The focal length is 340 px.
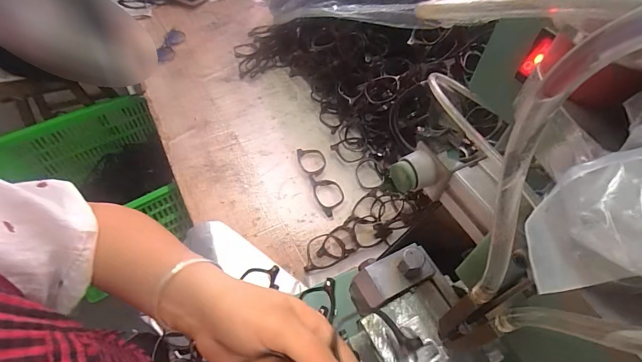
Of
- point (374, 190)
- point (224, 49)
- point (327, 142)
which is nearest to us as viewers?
point (374, 190)

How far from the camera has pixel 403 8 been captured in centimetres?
59.1

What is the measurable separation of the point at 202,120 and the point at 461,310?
2.101ft

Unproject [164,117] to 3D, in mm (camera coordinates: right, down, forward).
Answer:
(-323, -132, 704)

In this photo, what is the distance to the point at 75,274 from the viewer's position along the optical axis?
1.037ft

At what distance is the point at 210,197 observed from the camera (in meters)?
0.59

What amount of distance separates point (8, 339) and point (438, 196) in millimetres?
293

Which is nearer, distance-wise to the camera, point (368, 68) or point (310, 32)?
point (368, 68)

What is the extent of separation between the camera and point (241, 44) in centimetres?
89.2

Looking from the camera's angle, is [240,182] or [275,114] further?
[275,114]

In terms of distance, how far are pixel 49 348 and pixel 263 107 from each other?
0.59 m

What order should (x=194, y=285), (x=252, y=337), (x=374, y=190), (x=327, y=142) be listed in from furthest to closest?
1. (x=327, y=142)
2. (x=374, y=190)
3. (x=194, y=285)
4. (x=252, y=337)

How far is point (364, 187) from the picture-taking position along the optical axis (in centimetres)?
62.4

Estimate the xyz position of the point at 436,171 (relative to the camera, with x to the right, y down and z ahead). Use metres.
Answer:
(0.073, -0.006, 0.216)

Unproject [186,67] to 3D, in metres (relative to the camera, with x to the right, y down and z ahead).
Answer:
(-0.330, -0.276, 0.831)

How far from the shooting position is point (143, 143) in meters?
1.49

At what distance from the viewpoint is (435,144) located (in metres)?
0.22

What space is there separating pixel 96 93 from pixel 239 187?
1.45m

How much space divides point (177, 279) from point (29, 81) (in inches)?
50.14

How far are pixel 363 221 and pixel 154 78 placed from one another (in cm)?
59.8

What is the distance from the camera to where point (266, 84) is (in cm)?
81.1

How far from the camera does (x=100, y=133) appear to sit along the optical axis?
141.3 centimetres

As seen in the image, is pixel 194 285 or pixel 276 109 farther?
pixel 276 109
